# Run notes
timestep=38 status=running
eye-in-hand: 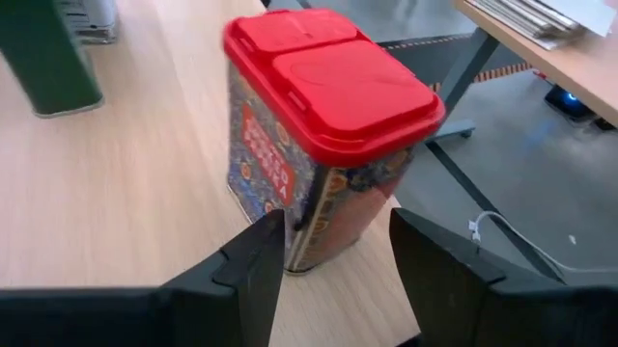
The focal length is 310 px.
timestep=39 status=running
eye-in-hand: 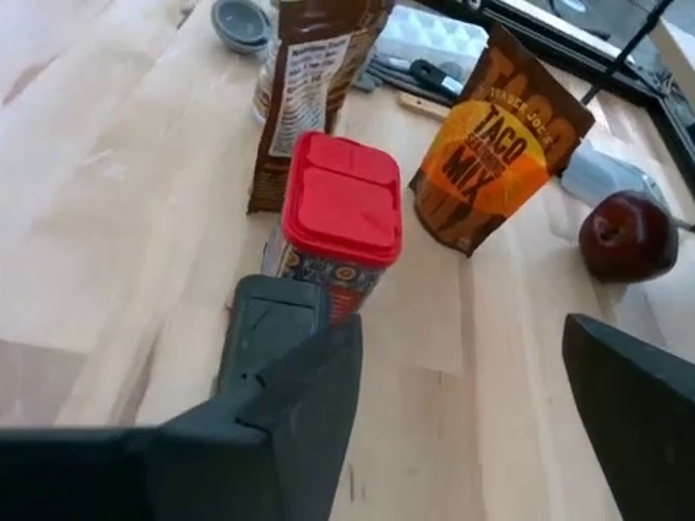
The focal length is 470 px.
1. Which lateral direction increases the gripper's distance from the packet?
Left
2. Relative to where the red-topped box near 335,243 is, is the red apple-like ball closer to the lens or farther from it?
Farther
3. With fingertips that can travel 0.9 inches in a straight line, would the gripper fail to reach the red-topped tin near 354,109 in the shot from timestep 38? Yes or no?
Yes
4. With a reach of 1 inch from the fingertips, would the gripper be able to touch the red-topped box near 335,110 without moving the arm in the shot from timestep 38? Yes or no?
No
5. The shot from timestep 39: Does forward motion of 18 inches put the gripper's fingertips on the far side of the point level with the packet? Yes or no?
Yes
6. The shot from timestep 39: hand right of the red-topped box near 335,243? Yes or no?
Yes
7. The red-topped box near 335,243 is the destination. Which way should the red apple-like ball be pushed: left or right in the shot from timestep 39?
Left
